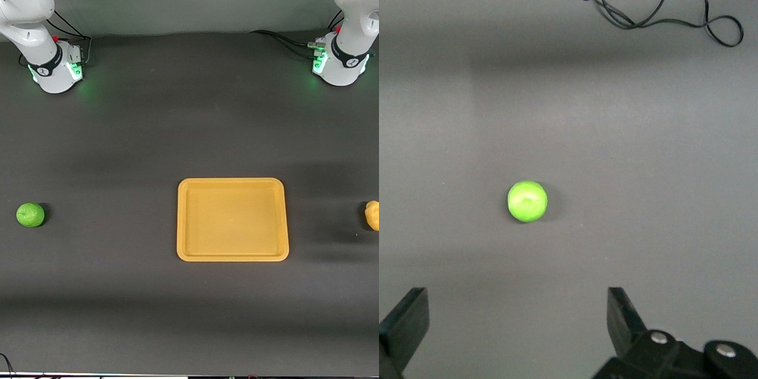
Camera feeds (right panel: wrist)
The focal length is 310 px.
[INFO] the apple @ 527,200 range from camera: 55 cm
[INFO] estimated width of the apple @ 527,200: 8 cm
